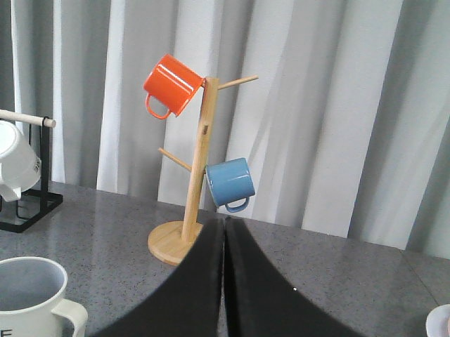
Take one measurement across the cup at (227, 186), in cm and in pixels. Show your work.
Real size: about 6.6 cm
Endpoints: (211, 191), (251, 181)
Size in pixels = sqrt((251 - 211)^2 + (191 - 181)^2) = 41 px
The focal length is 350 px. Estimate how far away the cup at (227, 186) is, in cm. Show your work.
Depth = focal length * real size / size in pixels = 350 * 6.6 / 41 = 56.3 cm
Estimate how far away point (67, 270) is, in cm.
49.3
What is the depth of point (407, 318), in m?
0.515
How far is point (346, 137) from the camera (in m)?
0.661
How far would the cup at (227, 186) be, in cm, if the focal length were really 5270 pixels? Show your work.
Depth = focal length * real size / size in pixels = 5270 * 6.6 / 41 = 848.3 cm
